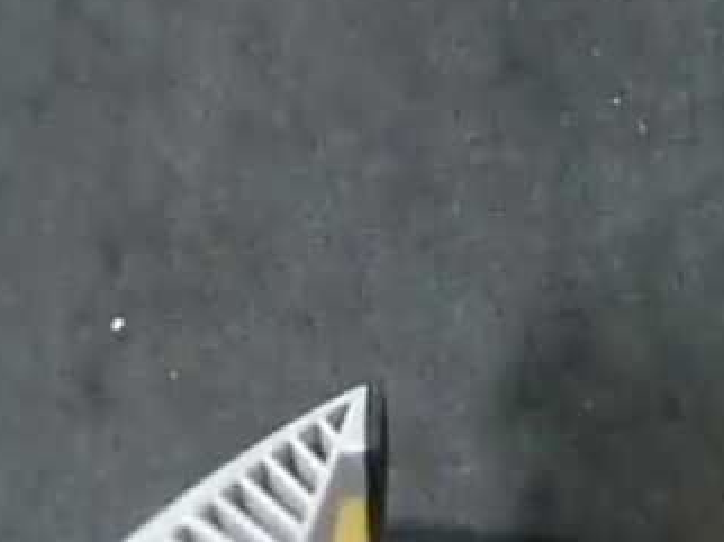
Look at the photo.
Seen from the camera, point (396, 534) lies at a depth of 14.7 centimeters.
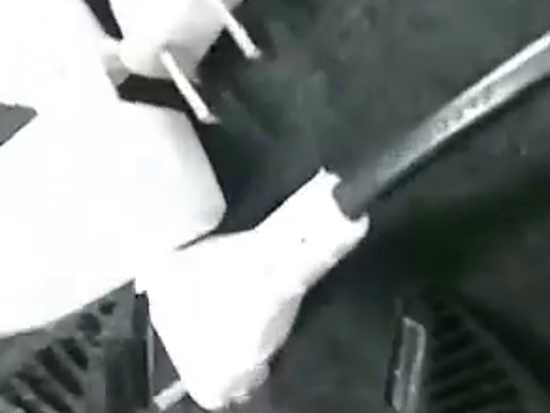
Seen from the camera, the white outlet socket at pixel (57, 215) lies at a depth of 12.9 centimeters.
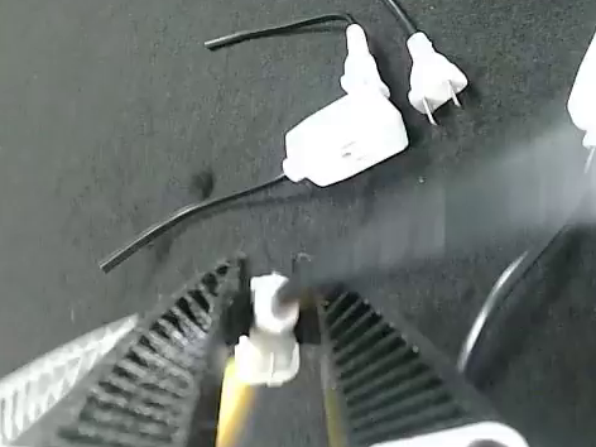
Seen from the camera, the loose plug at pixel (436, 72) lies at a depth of 24.1 centimeters.
